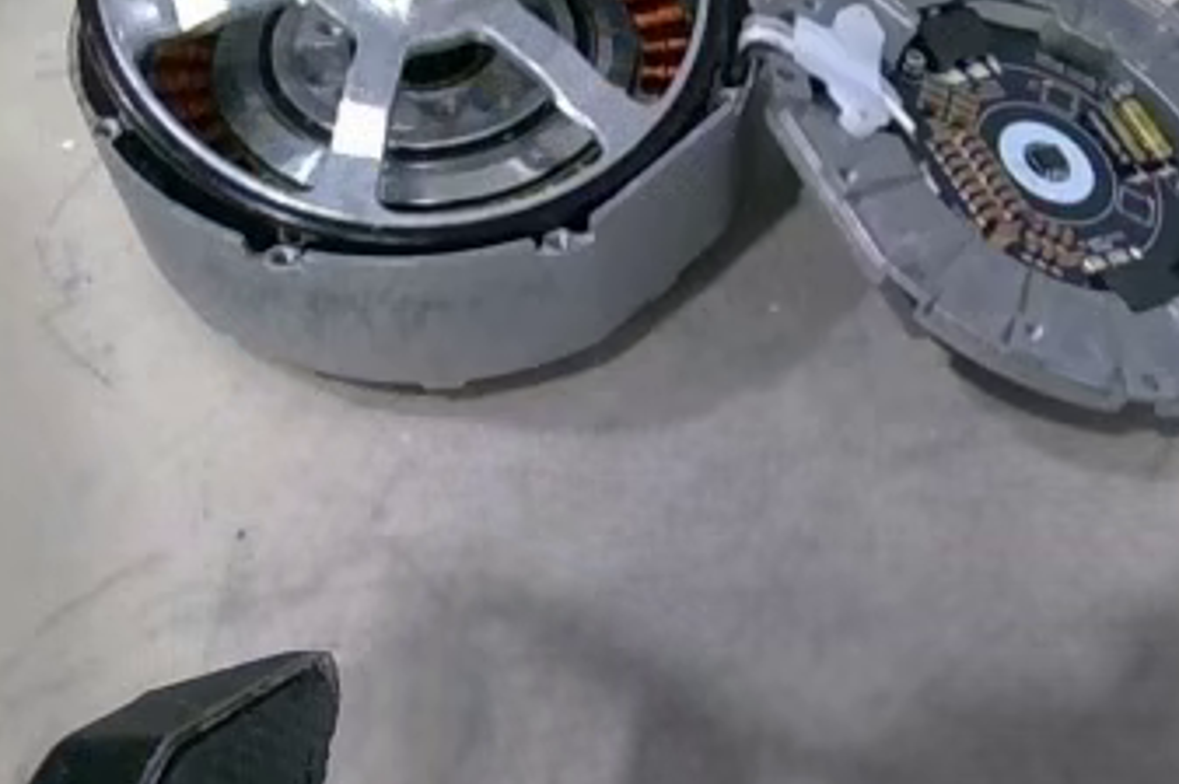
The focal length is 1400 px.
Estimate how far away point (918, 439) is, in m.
0.193
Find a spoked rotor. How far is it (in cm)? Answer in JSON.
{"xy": [400, 29], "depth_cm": 17.8}
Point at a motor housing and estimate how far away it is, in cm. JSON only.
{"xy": [432, 285], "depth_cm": 16.8}
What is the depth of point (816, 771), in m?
0.169
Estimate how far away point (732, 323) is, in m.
0.201
